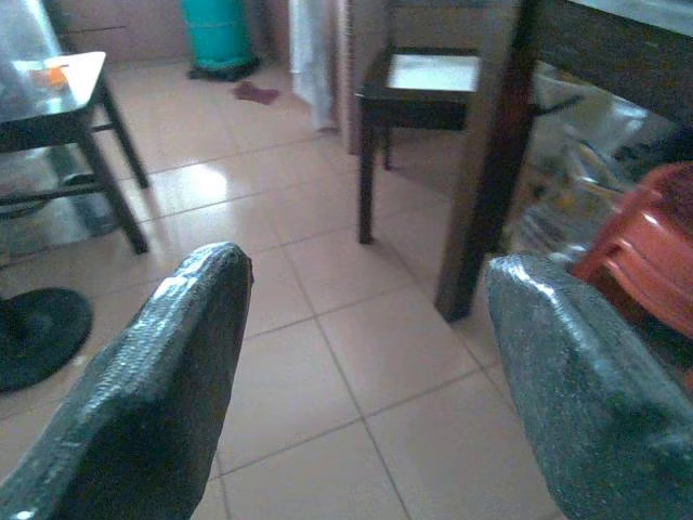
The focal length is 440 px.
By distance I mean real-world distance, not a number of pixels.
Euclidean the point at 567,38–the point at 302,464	75.6 cm
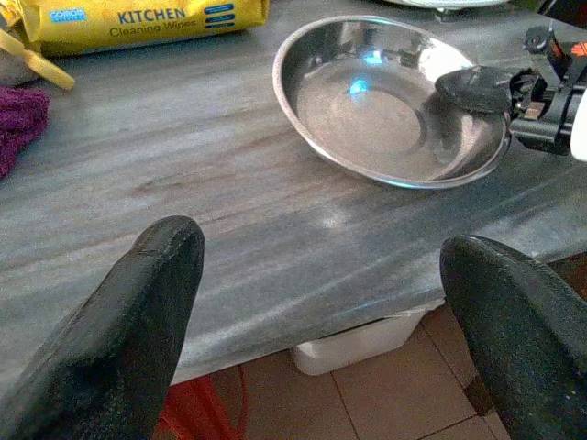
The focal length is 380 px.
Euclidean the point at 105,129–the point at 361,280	20.9 cm
